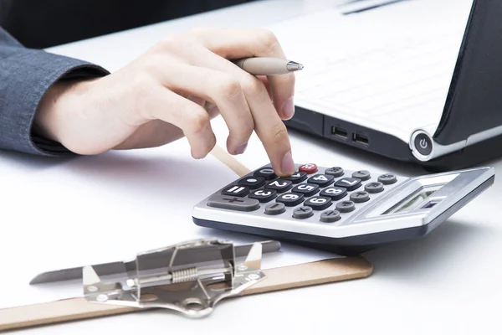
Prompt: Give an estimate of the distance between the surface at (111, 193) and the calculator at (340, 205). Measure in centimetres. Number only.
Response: 14.5

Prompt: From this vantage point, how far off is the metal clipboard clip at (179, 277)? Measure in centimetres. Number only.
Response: 49.1

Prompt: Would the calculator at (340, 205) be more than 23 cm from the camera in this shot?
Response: Yes

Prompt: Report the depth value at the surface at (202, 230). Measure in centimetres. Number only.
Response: 55.5

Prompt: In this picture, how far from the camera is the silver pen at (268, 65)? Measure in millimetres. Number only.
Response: 583

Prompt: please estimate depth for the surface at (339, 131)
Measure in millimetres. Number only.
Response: 648

